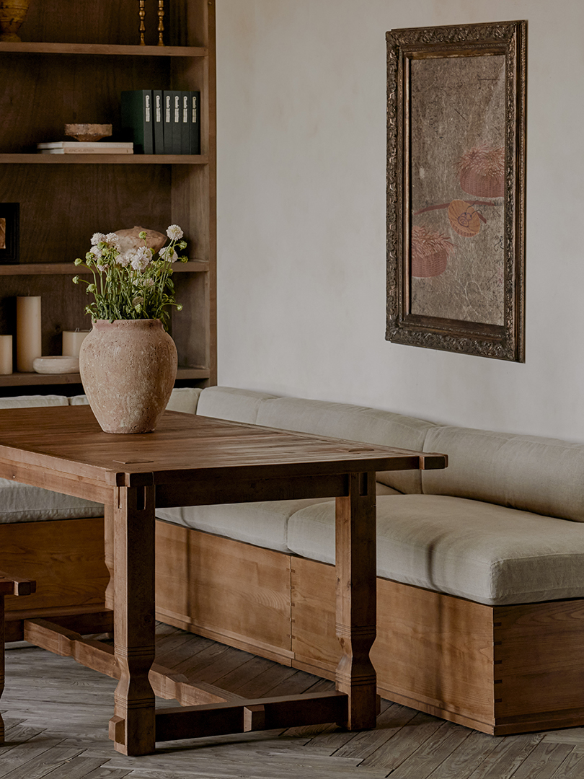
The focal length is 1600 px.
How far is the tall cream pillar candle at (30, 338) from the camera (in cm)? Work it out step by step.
Endpoints: (29, 296), (28, 372)
True span ~ 29.0 cm
Span in pixels = sqrt((29 - 28)**2 + (372 - 296)**2) = 76 px
Depth = focal length * true span / span in pixels = 1600 * 29.0 / 76 = 610.5 cm
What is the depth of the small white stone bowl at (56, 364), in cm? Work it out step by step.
Endpoints: (32, 365), (78, 364)
True span ~ 17.3 cm
Span in pixels = sqrt((78 - 32)**2 + (365 - 364)**2) = 46 px
Depth = focal length * true span / span in pixels = 1600 * 17.3 / 46 = 601.7 cm
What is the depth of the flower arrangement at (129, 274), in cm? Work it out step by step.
Endpoints: (75, 261), (187, 261)
True span ~ 29.4 cm
Span in pixels = 187 - 75 = 112 px
Depth = focal length * true span / span in pixels = 1600 * 29.4 / 112 = 420.0 cm
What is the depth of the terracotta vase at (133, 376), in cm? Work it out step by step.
Endpoints: (128, 320), (128, 433)
True span ~ 29.4 cm
Span in pixels = 433 - 320 = 113 px
Depth = focal length * true span / span in pixels = 1600 * 29.4 / 113 = 416.3 cm
